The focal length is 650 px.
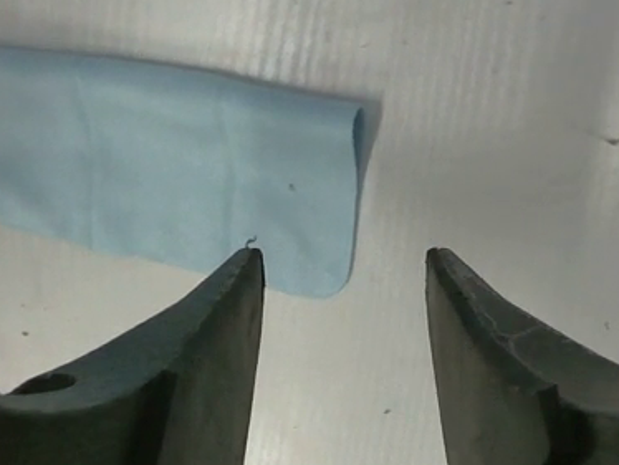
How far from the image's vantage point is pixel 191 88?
19.3 centimetres

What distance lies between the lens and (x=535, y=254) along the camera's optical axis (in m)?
0.178

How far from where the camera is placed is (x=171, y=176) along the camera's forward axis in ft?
0.680

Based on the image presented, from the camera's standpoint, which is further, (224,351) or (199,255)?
(199,255)

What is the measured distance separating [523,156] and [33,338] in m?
0.189

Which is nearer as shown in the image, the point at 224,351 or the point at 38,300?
the point at 224,351

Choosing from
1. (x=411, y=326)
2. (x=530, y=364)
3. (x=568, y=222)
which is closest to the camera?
(x=530, y=364)

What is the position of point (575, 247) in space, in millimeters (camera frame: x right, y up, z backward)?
(73, -4, -174)

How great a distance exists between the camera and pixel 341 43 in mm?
177

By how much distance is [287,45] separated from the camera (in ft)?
0.597

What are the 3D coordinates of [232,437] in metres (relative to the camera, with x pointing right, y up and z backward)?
(-0.013, -0.035, -0.113)

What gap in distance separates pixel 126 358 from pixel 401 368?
0.131 m

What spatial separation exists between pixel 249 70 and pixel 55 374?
4.92 inches

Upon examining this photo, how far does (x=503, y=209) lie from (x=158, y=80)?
0.358 ft

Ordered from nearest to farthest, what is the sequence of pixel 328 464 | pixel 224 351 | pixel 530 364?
pixel 530 364, pixel 224 351, pixel 328 464

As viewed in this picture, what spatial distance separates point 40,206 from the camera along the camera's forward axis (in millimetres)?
229

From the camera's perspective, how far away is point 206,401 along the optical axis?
0.094 m

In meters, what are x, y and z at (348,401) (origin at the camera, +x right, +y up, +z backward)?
(0.013, -0.055, -0.215)

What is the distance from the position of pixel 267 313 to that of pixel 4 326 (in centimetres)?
11.0

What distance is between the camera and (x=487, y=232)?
18.1 centimetres

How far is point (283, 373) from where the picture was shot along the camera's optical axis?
22.0cm

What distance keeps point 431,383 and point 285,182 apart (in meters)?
0.077

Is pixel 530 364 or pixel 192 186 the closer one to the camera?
pixel 530 364
